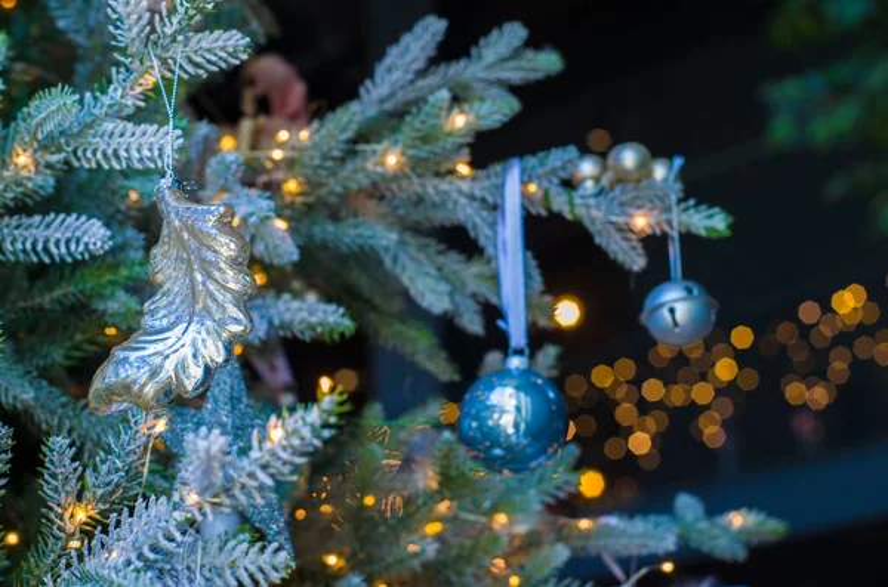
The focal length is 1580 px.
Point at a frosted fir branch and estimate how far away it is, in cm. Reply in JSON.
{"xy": [678, 533], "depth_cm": 129.0}
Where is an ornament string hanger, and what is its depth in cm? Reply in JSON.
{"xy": [512, 262], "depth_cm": 116.8}
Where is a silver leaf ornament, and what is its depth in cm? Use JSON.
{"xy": [181, 308], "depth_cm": 93.9}
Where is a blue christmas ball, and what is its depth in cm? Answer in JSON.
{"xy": [512, 419], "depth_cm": 107.6}
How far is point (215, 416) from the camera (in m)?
1.023
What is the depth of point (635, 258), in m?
1.220
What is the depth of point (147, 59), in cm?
99.4
